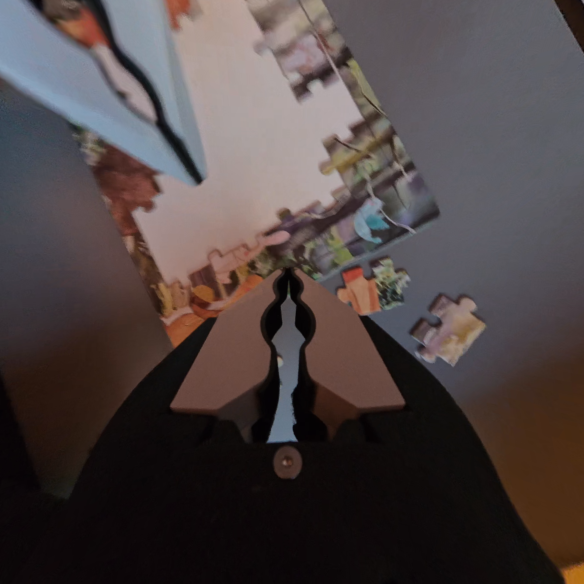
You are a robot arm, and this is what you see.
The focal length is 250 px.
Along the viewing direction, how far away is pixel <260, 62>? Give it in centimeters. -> 17.8
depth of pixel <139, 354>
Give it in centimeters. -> 19.9
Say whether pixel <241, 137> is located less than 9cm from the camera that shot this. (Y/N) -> N
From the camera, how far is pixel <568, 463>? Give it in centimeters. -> 15.0
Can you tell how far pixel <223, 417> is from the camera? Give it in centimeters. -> 6.3
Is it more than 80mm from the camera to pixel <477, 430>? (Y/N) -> Y
